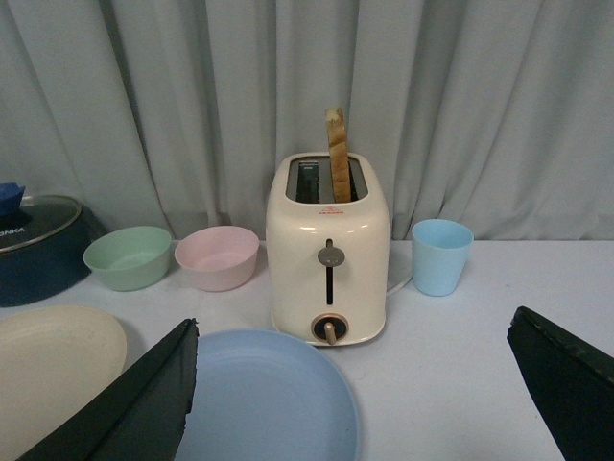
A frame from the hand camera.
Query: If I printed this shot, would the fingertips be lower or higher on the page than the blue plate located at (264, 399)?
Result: In the shot, the fingertips appear higher than the blue plate located at (264, 399).
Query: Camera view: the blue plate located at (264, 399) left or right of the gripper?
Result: Left, I think.
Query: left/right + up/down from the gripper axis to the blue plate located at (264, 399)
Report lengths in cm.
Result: Move 5.1 centimeters left and 25.8 centimeters down.
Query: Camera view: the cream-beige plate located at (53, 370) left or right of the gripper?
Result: Left, I think.
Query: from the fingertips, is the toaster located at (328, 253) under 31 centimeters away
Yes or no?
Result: Yes.
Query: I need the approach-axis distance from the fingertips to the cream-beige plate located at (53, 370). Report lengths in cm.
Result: 20.4 centimeters.
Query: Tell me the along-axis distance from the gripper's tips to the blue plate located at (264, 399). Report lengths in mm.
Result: Roughly 168 millimeters ahead of the tips.
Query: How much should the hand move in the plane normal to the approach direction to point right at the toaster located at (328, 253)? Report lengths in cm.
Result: It's 1.0 centimeters right and 11.9 centimeters down in the gripper's frame.
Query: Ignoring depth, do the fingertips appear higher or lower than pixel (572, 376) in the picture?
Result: In the picture, the fingertips appear higher than pixel (572, 376).
